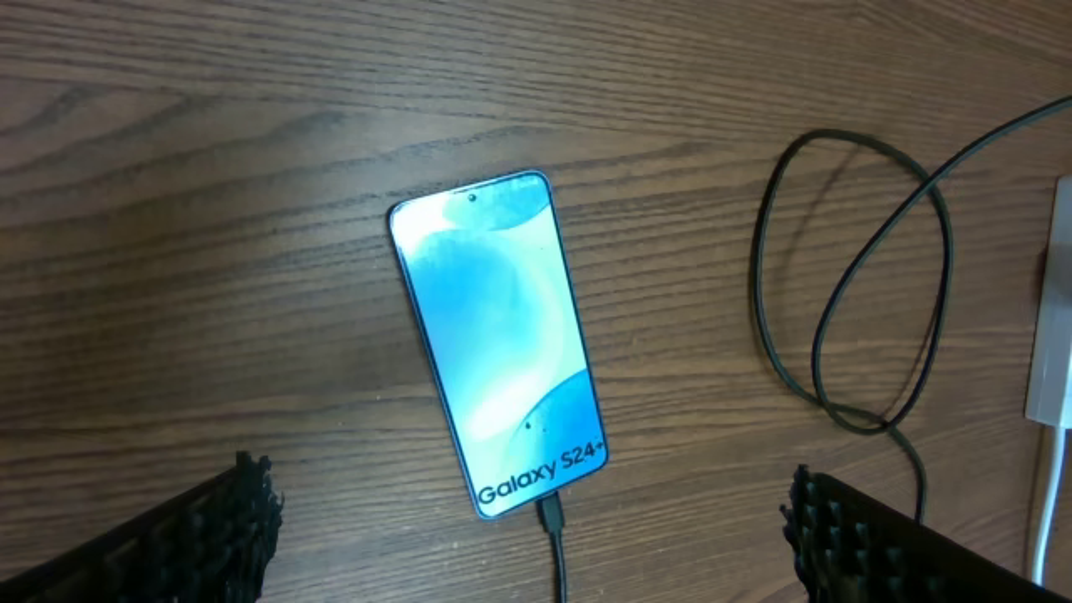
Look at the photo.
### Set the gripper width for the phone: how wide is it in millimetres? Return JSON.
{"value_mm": 74}

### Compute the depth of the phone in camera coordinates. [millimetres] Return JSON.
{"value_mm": 243}

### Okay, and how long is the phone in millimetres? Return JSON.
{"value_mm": 156}

